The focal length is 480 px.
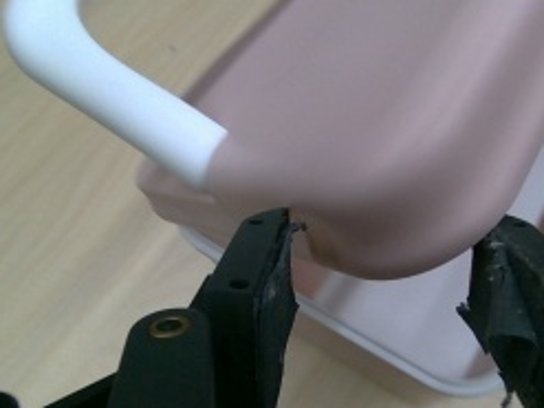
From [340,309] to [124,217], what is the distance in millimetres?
176

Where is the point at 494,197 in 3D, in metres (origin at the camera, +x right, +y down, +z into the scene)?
(0.049, -0.002, 0.101)

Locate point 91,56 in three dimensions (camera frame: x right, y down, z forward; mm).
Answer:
(-55, -45, 159)

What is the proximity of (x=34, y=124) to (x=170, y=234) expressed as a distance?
0.163 m

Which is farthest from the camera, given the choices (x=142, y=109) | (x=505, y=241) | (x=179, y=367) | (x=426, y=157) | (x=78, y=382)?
(x=78, y=382)

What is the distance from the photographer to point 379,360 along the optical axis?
282 millimetres

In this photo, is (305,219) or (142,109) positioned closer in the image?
(305,219)

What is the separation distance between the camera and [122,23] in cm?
46.6

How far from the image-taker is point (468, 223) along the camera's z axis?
0.320 ft

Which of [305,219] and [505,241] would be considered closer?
[505,241]

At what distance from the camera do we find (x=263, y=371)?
7.6 centimetres

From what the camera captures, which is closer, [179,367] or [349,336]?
[179,367]

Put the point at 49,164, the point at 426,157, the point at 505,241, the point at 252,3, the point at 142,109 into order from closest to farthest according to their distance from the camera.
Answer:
the point at 505,241 < the point at 426,157 < the point at 142,109 < the point at 49,164 < the point at 252,3

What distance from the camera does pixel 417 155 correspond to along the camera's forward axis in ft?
0.370

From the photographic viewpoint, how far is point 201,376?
60 mm

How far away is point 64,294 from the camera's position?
35.2 centimetres

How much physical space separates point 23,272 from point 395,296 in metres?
0.262

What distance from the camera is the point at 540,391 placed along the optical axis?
69mm

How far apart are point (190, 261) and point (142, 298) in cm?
4.0

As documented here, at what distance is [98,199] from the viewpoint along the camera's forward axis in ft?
1.258

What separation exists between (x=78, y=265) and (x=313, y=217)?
0.290m

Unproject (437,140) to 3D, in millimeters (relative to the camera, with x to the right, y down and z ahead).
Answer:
(40, -16, 113)

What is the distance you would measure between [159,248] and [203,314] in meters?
0.291
